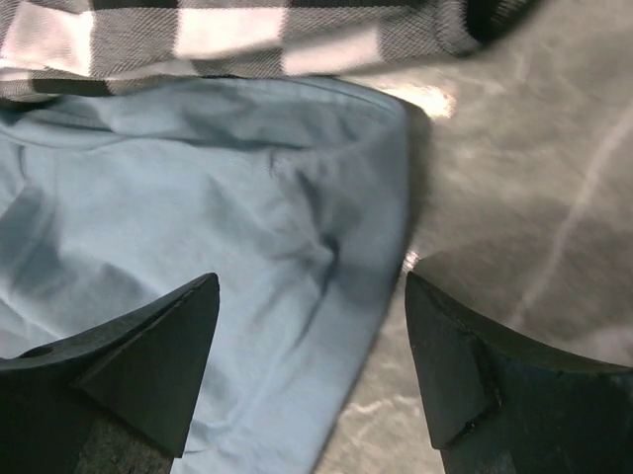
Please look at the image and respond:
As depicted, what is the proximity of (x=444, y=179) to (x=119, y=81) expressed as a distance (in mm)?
130

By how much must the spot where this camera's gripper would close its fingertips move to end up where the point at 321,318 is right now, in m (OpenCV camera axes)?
(0.004, 0.017, 0.017)

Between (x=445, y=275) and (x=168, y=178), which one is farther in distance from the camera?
(x=168, y=178)

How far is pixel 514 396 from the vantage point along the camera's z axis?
0.06 m

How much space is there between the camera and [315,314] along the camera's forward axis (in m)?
0.17

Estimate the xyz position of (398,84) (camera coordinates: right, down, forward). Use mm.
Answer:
(25, -51, 131)

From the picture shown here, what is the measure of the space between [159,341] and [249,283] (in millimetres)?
78

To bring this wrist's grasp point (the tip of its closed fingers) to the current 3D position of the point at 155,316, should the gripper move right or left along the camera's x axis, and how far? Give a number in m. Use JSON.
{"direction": "left", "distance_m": 0.038}

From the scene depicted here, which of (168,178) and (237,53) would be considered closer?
(237,53)

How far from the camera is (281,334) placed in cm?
17.5

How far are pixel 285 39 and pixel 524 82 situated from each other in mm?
73

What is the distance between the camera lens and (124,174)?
18.9 centimetres

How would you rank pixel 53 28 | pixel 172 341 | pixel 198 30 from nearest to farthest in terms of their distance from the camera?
pixel 172 341, pixel 198 30, pixel 53 28

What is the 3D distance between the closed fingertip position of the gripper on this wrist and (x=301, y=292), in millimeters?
16

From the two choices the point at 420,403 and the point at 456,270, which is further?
the point at 420,403

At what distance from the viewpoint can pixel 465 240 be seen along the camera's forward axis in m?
0.14

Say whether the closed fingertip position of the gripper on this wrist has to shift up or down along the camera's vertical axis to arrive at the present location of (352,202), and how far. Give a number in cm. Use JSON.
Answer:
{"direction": "up", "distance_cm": 3.0}

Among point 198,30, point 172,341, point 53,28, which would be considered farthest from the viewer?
point 53,28

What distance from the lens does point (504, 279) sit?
133 millimetres

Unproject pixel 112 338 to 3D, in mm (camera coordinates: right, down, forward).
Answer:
(-47, 23, 85)

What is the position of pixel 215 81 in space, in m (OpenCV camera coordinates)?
(-0.044, -0.062, 0.156)

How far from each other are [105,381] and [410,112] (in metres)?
0.12

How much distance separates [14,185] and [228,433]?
0.20 m

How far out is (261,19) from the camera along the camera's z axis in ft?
0.38

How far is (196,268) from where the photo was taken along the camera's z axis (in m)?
0.18

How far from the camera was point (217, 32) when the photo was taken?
12.3 centimetres
